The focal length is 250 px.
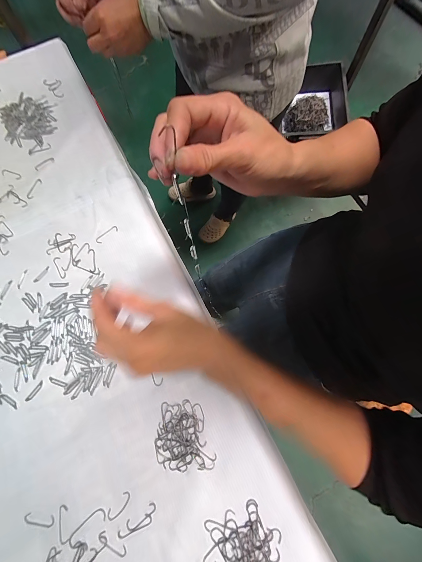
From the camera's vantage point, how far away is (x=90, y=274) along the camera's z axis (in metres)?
0.411

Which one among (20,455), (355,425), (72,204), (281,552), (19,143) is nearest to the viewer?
(355,425)

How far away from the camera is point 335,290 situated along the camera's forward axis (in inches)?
12.90

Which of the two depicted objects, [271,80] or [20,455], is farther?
[271,80]

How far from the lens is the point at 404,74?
157.1 centimetres

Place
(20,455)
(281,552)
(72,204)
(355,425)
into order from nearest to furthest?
(355,425) → (281,552) → (20,455) → (72,204)

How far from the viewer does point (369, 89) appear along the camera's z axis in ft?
5.336

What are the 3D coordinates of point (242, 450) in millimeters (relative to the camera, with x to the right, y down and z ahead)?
(43, 230, 333)

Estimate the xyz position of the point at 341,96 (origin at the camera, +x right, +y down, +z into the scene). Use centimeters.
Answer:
(53.5, -76.1, 101.1)

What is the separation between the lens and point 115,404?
0.354 metres

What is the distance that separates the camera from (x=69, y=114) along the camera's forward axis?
1.680 ft

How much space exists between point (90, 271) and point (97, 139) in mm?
274

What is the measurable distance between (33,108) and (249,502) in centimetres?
79.2

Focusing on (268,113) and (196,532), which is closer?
(196,532)

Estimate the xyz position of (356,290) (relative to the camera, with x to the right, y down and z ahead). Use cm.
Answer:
(18.3, 1.2, 31.0)

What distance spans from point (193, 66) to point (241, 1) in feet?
0.675

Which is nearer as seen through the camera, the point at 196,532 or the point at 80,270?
the point at 196,532

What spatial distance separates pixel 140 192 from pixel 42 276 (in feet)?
0.730

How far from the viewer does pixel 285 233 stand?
0.489m

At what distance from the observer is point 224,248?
1.219 meters

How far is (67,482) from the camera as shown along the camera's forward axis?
329mm

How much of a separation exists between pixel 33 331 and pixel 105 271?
0.468 feet

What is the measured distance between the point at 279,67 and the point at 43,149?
0.491 m
